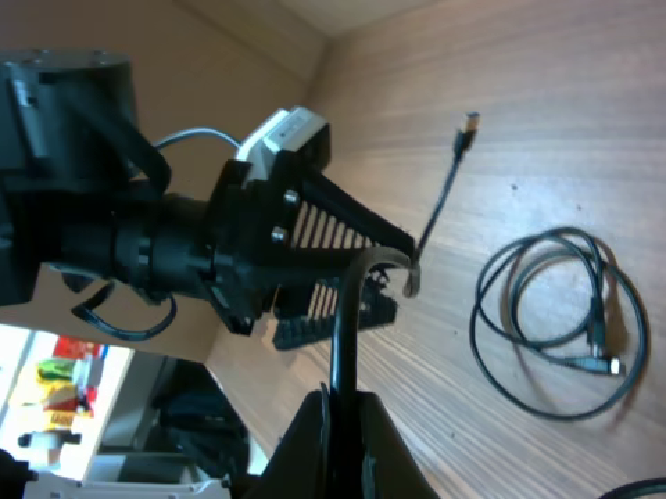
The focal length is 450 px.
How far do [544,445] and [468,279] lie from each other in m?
0.189

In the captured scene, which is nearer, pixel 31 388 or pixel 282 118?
pixel 282 118

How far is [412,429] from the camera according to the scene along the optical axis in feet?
1.700

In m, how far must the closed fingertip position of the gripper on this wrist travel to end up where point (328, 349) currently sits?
0.604

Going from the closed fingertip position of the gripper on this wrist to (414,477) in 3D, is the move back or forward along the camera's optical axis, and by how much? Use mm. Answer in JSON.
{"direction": "back", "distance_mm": 35}

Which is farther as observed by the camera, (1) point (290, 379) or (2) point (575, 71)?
(1) point (290, 379)

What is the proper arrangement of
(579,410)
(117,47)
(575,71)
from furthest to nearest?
(117,47) > (575,71) > (579,410)

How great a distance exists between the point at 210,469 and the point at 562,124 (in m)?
2.195

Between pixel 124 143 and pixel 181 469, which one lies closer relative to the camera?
pixel 124 143

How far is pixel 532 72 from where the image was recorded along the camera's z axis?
530 millimetres

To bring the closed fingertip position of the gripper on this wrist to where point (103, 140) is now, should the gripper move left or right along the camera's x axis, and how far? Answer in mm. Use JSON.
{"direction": "left", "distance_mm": 119}

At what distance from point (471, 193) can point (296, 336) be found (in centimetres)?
35.5

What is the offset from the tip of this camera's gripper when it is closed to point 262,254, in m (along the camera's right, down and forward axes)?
(-0.033, -0.032, 0.105)

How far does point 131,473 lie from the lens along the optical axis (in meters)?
2.384

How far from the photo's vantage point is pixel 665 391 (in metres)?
0.338

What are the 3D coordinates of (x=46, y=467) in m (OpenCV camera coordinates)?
(-1.257, 0.960, 1.994)

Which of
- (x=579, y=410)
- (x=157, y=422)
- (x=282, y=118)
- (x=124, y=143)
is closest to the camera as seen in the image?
(x=124, y=143)

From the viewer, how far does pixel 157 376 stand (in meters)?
2.321

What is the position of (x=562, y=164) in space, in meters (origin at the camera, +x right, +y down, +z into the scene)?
(0.241, -0.090, 0.463)

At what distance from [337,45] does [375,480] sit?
1.025m

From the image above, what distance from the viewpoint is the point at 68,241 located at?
9.65 inches

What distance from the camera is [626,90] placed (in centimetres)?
43.0

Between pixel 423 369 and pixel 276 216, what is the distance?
0.382m

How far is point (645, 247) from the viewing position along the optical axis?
377mm

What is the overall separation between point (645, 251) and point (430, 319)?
24.0 cm

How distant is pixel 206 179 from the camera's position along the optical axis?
95.8 cm

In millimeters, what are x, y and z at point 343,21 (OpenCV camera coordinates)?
(22, -468, 916)
